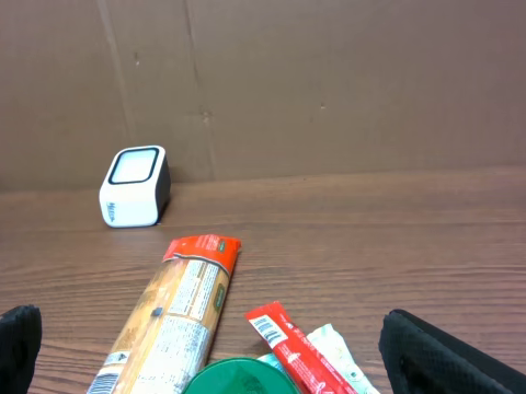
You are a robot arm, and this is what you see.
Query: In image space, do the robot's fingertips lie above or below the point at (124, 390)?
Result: Above
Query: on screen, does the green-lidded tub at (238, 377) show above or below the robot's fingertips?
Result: Below
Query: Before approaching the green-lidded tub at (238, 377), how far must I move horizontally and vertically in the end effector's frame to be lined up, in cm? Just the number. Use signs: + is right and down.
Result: +1.4, +9.9
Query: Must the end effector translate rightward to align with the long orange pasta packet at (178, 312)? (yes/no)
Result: No
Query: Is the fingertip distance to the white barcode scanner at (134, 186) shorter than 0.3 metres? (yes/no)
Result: No
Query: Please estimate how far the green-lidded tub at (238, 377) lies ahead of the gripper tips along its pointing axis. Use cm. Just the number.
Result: 6.2
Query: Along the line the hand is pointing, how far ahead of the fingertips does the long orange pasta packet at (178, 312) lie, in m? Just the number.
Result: 0.168
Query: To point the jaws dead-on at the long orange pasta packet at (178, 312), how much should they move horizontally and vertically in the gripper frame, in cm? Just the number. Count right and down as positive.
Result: -3.1, +15.2
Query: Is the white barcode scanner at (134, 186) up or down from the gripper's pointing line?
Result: down
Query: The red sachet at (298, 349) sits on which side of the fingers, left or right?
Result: right
